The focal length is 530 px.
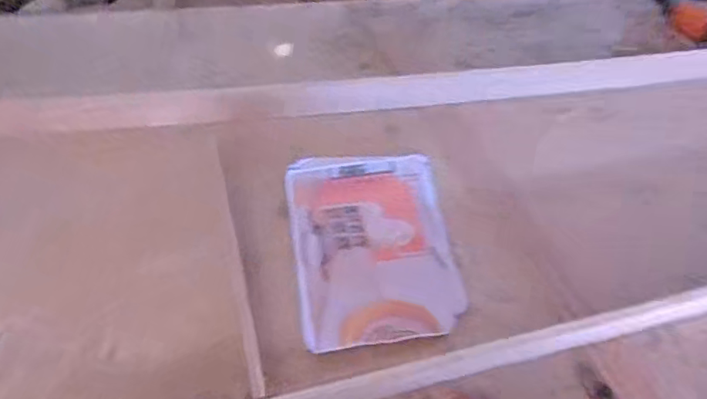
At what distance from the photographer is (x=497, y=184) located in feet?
2.721

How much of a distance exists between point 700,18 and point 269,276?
1.064 m

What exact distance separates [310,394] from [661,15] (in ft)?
3.707

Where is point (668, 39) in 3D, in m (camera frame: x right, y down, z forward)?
(0.706, -0.358, 1.163)

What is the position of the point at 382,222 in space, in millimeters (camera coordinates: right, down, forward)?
(41, 33, 760)

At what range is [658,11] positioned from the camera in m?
1.156

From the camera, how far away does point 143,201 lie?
2.346 feet

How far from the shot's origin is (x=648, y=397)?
629mm

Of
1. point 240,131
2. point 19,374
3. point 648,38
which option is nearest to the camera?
point 19,374

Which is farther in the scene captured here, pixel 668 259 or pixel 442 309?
pixel 668 259

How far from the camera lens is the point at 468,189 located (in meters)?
0.827

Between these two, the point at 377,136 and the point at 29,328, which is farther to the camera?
the point at 377,136

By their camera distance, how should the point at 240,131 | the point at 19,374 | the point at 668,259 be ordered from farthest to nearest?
the point at 240,131, the point at 668,259, the point at 19,374

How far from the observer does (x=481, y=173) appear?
83.5 centimetres

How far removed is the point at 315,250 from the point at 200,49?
518mm

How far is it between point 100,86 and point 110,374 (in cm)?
50.9

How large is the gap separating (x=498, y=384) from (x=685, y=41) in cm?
95.1

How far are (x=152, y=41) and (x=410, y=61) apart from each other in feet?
1.696

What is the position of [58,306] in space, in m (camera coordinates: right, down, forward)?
(-0.375, 0.135, 0.676)

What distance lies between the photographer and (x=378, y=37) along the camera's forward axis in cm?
110.0

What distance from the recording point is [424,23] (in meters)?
1.095

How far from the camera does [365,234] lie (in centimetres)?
74.4

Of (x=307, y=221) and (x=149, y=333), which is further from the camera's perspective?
(x=307, y=221)
